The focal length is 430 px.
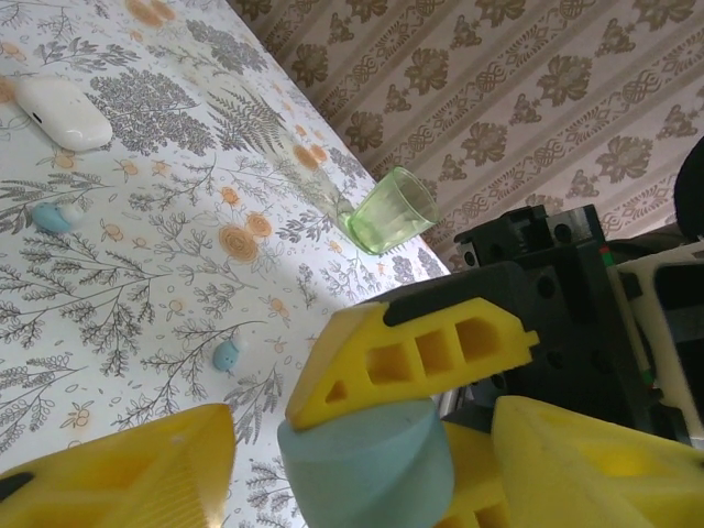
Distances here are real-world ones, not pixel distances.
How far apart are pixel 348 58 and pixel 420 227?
349mm

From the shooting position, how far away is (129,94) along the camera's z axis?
0.388m

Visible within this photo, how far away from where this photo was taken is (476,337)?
0.372 feet

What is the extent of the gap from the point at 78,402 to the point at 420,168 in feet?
1.933

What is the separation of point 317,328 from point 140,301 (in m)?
0.161

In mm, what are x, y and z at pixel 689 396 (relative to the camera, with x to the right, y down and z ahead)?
(92, 36, 117)

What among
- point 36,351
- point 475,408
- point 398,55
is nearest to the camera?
point 475,408

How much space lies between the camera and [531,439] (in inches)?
3.06

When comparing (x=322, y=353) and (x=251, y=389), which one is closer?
(x=322, y=353)

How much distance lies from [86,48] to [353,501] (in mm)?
450

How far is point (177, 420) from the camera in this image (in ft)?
0.263

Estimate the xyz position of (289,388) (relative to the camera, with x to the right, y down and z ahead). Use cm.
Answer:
(-5.2, 9.8, 33.8)

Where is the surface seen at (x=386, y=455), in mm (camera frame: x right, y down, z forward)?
(6, 40, 89)

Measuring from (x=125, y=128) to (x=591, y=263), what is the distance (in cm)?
37.7

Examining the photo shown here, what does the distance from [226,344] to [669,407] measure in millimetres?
258

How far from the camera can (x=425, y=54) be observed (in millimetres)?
639

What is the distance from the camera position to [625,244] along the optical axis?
0.154 meters

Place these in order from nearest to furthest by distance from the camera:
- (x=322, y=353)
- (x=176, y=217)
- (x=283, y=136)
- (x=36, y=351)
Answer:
(x=322, y=353) < (x=36, y=351) < (x=176, y=217) < (x=283, y=136)

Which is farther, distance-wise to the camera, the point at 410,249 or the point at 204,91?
the point at 410,249

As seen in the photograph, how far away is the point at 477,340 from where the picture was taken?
0.113m

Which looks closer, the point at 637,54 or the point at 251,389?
the point at 251,389

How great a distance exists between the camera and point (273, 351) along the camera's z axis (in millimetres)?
346

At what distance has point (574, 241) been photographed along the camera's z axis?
0.418 ft
